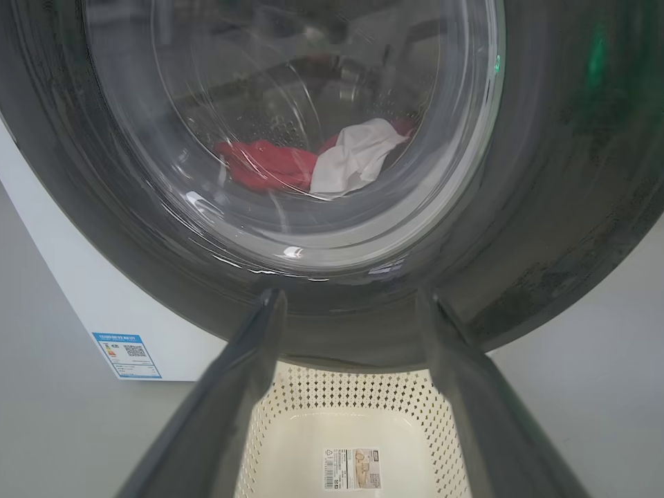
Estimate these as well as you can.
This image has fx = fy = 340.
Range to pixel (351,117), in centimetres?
40.6 cm.

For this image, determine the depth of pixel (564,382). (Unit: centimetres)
57.8 cm.

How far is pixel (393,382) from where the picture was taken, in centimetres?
49.0 cm.

